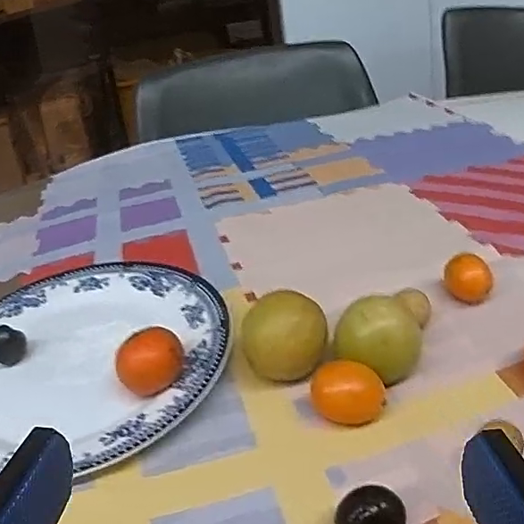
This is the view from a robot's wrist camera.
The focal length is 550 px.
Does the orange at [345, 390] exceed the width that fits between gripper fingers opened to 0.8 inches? Yes.
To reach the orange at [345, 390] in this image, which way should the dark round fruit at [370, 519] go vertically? Up.
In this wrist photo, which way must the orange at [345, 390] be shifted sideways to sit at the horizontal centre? Left.
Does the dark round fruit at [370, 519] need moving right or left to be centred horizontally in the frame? Left.
